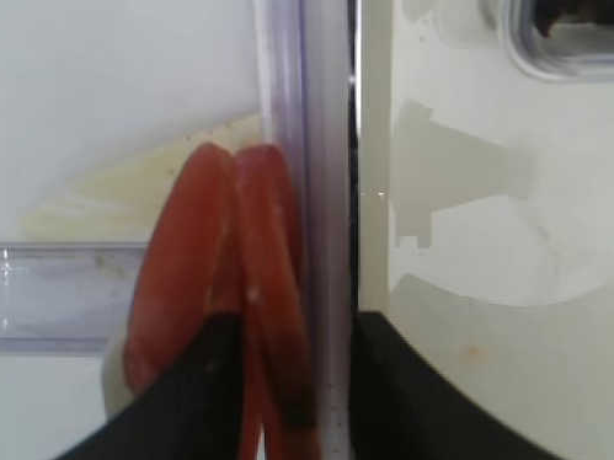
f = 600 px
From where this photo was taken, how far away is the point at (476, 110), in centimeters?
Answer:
15.0
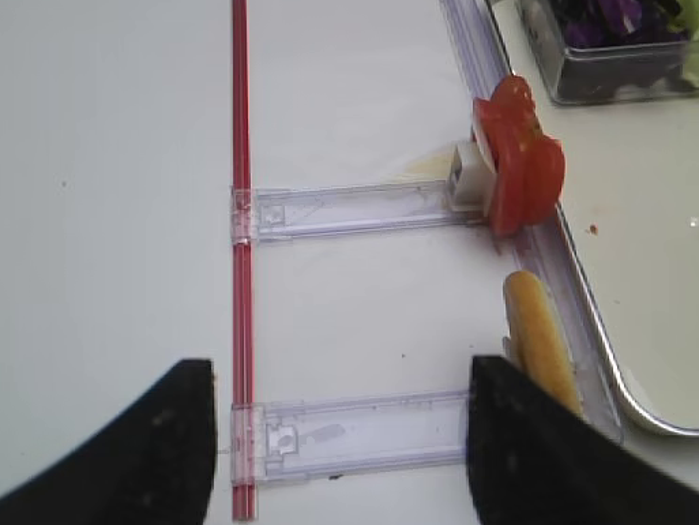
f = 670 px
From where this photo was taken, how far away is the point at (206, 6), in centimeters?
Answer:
52.1
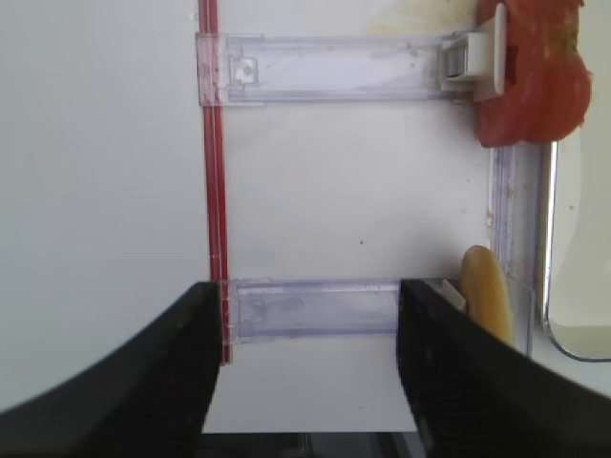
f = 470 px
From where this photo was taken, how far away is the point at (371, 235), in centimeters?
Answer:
27.9
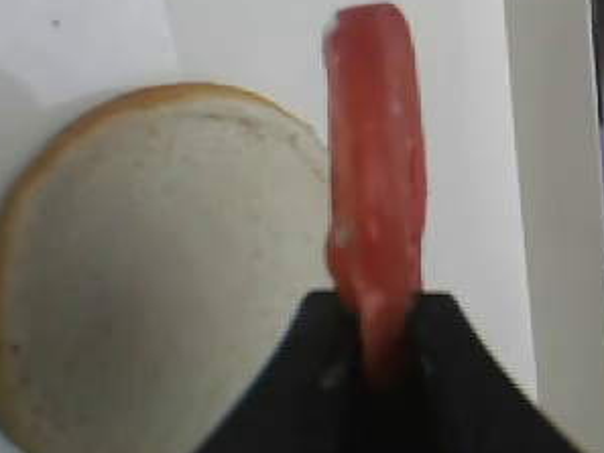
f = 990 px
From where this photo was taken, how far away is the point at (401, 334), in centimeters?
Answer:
10.8
